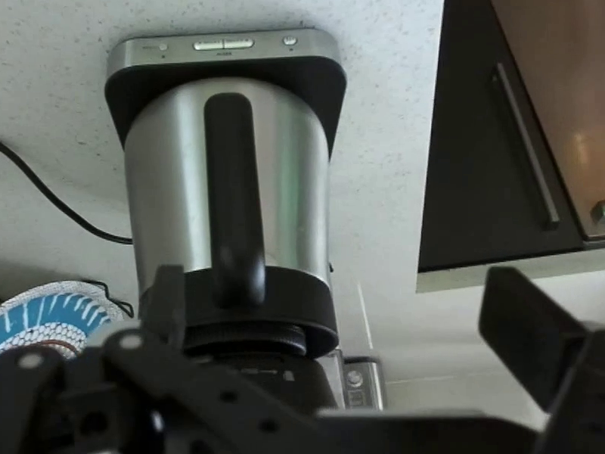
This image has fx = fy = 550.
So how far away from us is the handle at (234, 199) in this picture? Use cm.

Approximately 29.2 centimeters

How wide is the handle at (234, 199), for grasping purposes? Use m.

Approximately 0.027 meters

